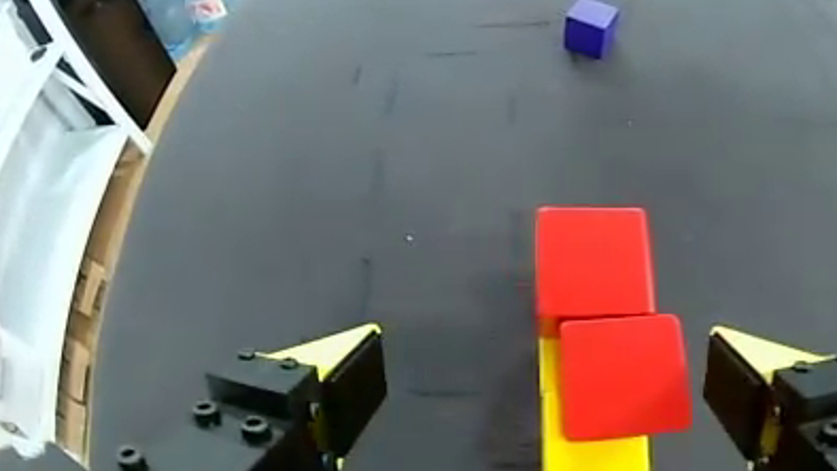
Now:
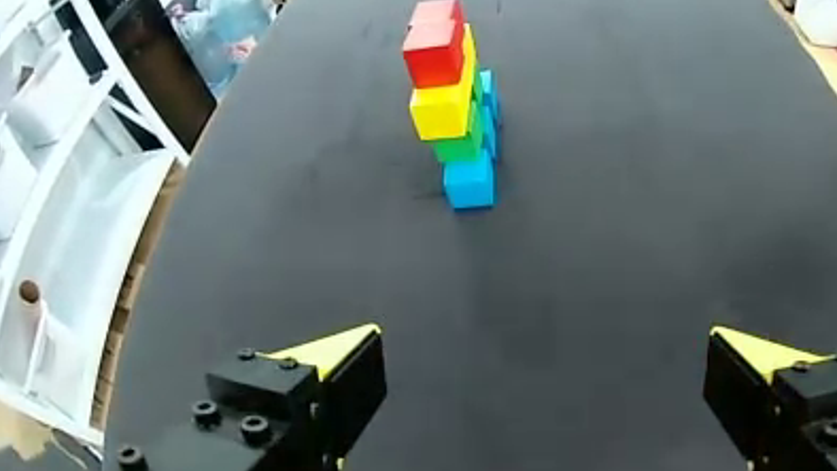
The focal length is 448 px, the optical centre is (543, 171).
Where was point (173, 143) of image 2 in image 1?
[124, 119]
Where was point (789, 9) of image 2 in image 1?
hidden
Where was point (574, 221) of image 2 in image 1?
out of view
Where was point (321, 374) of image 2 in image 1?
on the gripper
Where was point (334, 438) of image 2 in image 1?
on the gripper
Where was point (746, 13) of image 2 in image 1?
out of view
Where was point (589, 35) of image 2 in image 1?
[720, 133]
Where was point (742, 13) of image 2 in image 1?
out of view
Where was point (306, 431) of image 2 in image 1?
on the gripper
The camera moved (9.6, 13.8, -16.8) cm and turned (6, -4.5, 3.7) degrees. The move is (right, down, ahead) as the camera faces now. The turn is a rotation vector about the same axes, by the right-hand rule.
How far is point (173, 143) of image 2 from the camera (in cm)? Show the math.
Same point in image 1: (124, 119)
Lens distortion: too large to triangulate
Depth by eye ~ 132.4 cm
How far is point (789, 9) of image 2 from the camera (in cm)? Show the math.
Same point in image 1: hidden, so can't triangulate
Depth by eye ~ 184.0 cm
